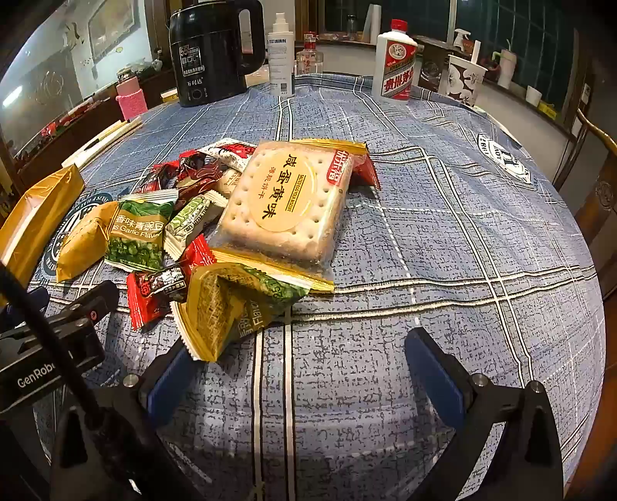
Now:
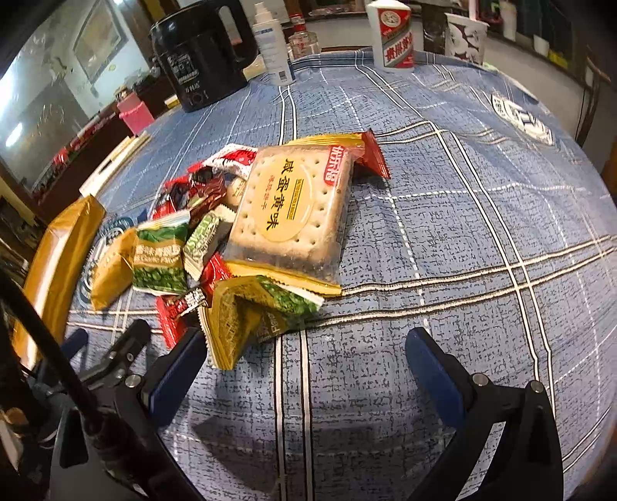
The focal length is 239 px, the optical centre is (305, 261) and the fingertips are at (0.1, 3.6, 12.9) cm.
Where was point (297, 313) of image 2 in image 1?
[285, 298]
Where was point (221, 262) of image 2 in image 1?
[206, 245]
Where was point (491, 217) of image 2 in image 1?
[472, 236]
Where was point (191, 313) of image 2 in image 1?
[165, 291]
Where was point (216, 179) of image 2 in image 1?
[211, 165]
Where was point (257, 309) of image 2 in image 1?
[241, 296]
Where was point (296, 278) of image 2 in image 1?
[285, 271]
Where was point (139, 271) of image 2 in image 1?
[115, 241]
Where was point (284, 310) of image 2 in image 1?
[271, 293]
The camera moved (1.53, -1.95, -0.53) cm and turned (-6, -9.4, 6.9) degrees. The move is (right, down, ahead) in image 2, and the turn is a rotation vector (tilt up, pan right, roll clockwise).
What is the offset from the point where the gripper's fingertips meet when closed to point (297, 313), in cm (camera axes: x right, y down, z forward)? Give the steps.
In image 1: (285, 298)
Lens distortion: small
With the camera's turn undone = (285, 298) rotated by (6, 9.4, -6.9) degrees = (327, 272)
Disparity in y = 272 − 313 = -41 px
Pixels from centre = 272 − 261 = 11 px
Depth = (focal length × move down − pixels from centre × move ahead) / disparity = (239 × (-1.95) − 11 × (-0.53)) / (-41) = (-466.05 − (-5.83)) / (-41) = -460.22 / (-41) = 11.2 cm
Right of the camera = (x − centre x) × depth / focal length = (297 − 305) × 11.2 / 239 = -0.4 cm
Down from the camera = (y − centre y) × depth / focal length = (313 − 261) × 11.2 / 239 = 2.4 cm
From the fingertips = (right, down, depth) − fingertips = (-0.4, 2.4, 11.2) − (0.1, 3.6, 12.9) = (-0.5, -1.2, -1.7) cm
Is that point where the fingertips would close? maybe
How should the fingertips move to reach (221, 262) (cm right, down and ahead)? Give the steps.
In image 1: (206, 245)
Lens distortion: small
With the camera's turn undone = (206, 245) rotated by (6, 9.4, -6.9) degrees = (246, 230)
Disparity in y = 230 − 262 = -32 px
Pixels from centre = 230 − 261 = -31 px
Depth = (focal length × move down − pixels from centre × move ahead) / disparity = (239 × (-1.95) − (-31) × (-0.53)) / (-32) = (-466.05 − 16.43) / (-32) = -482.48 / (-32) = 15.1 cm
Right of the camera ≈ -5.5 cm
Down from the camera ≈ 0.1 cm
From the fingertips = (right, down, depth) − fingertips = (-5.5, 0.1, 15.1) − (0.1, 3.6, 12.9) = (-5.6, -3.5, 2.2) cm
Is that point where the fingertips would close? no
